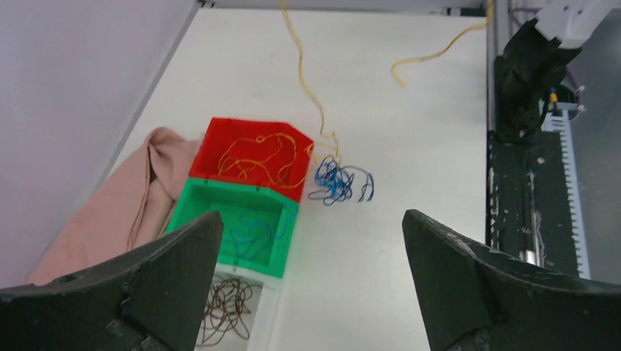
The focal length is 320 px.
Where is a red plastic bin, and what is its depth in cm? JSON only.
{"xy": [242, 142], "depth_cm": 59.3}
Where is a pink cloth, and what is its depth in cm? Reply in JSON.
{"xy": [121, 219], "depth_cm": 51.4}
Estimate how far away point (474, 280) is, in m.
0.082
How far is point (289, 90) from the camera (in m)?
0.664
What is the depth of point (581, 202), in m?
0.484
